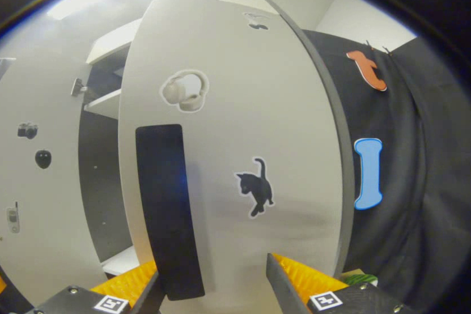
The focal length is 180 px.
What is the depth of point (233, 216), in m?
0.150
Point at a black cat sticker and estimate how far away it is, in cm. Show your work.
Location: (254, 185)
Edge pixels: (239, 192), (269, 183)
Apparent size = √((269 − 239)² + (192 − 183)²) = 31 px
Physical size ≈ 2.8 cm
Distance = focal length × physical size / apparent size = 180 × 2.8 / 31 = 16.3 cm
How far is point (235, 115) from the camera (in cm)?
14.8
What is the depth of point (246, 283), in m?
0.153
